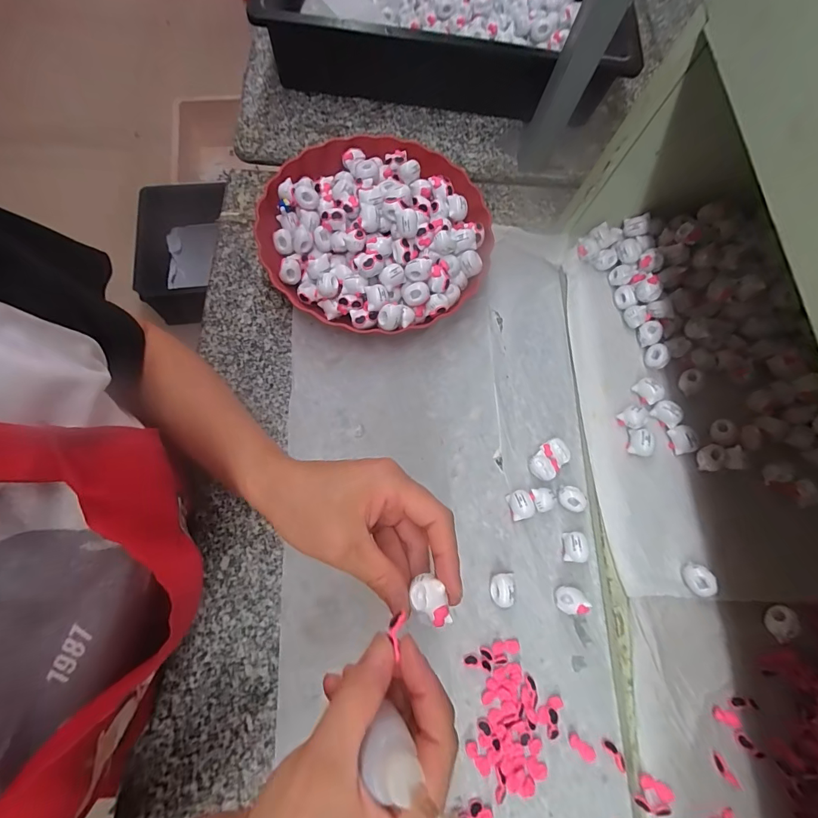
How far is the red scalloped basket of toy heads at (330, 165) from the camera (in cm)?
43.2
